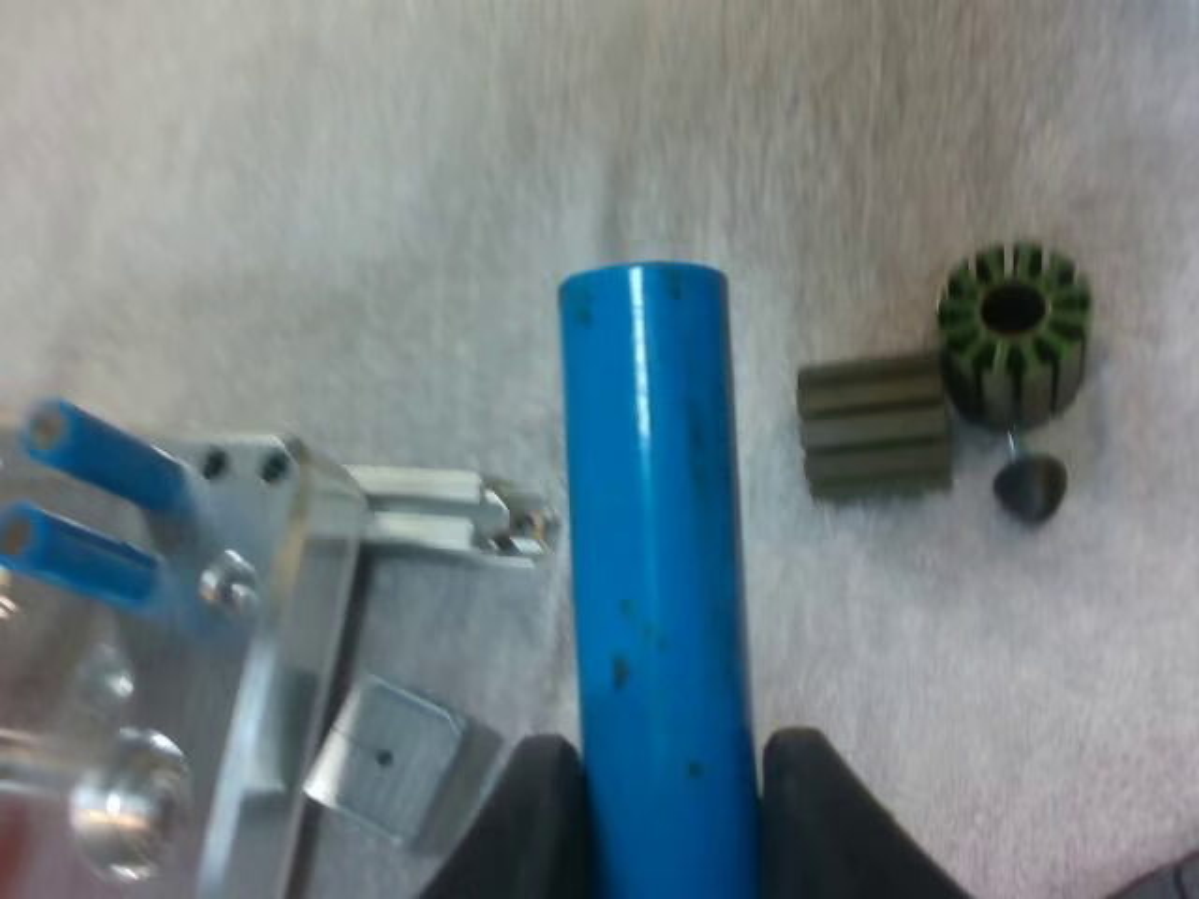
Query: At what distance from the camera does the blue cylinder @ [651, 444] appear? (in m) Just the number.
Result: 0.097
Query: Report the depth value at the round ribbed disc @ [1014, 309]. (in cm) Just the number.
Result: 31.6
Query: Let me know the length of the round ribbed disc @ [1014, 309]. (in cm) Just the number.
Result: 5.3
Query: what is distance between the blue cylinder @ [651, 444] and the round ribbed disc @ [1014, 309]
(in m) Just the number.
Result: 0.247
